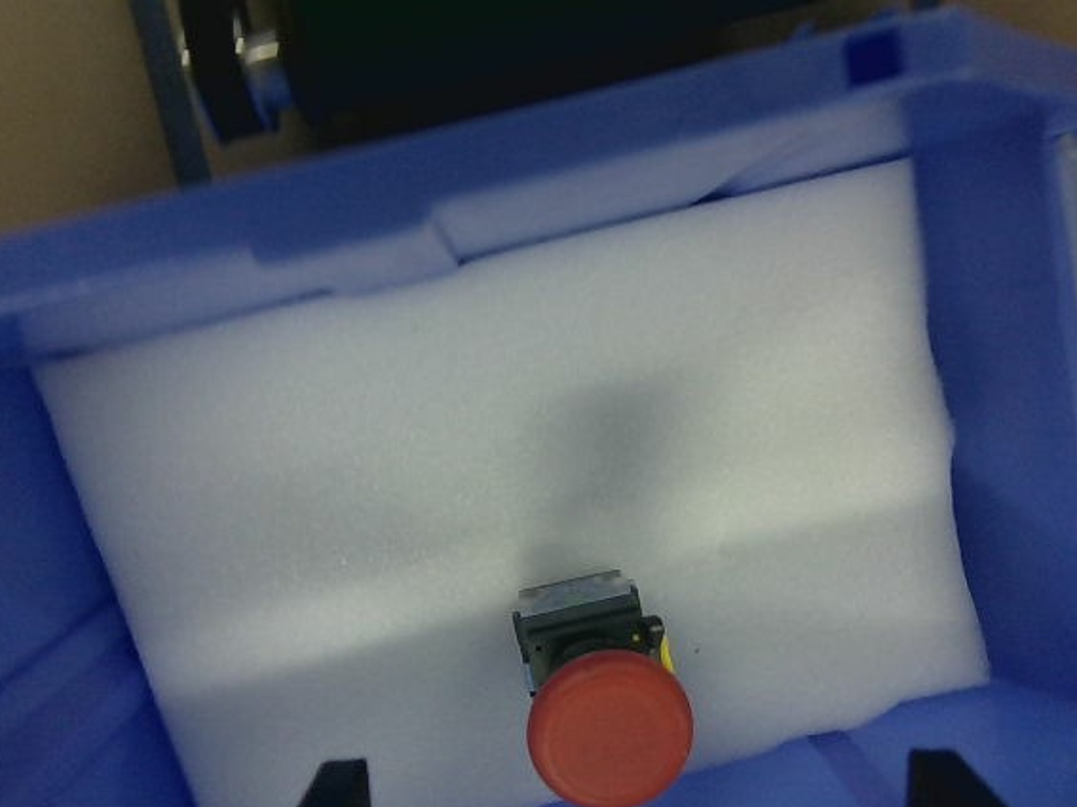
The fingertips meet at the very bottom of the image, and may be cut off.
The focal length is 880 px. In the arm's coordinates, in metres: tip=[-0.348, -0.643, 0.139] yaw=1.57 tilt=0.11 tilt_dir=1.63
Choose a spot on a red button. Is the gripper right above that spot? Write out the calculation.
Red button: pixel (608, 730)
Going straight down, the gripper lands at: (604, 699)
Offset right in the image ≈ 0.001 m
Offset up in the image ≈ -0.008 m
Image right, in the arm's axes = (cos(yaw), sin(yaw)) = (cos(1.57), sin(1.57)) = (0.001, 1.000)
Image up, in the arm's axes = (-sin(yaw), cos(yaw)) = (-1.000, 0.001)
Move = offset right × image right + offset up × image up = 0.001 × (0.001, 1.000) + (-0.008) × (-1.000, 0.001) = (0.008, 0.001) m
Target = tip + move = (-0.348, -0.643) + (0.008, 0.001) = (-0.340, -0.642) m
Distance to move = √(0.008² + 0.001²) = 0.008 m
Lined up (within 0.02 m)? 0.008 < 0.02, so yes
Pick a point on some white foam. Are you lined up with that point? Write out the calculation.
White foam: pixel (688, 399)
Going straight down, the gripper lands at: (604, 699)
Offset right in the image ≈ 0.038 m
Offset up in the image ≈ 0.062 m
Image right, in the arm's axes = (cos(yaw), sin(yaw)) = (cos(1.57), sin(1.57)) = (0.001, 1.000)
Image up, in the arm's axes = (-sin(yaw), cos(yaw)) = (-1.000, 0.001)
Move = offset right × image right + offset up × image up = 0.038 × (0.001, 1.000) + 0.062 × (-1.000, 0.001) = (-0.062, 0.038) m
Target = tip + move = (-0.348, -0.643) + (-0.062, 0.038) = (-0.410, -0.605) m
Distance to move = √((-0.062)² + 0.038²) = 0.073 m
Lined up (within 0.02 m)? 0.073 ≥ 0.02, so no
